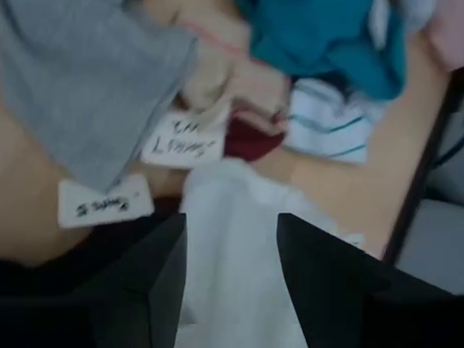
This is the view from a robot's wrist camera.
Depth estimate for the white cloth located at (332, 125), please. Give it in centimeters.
24.3 cm.
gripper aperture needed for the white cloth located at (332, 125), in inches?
1.9 in.
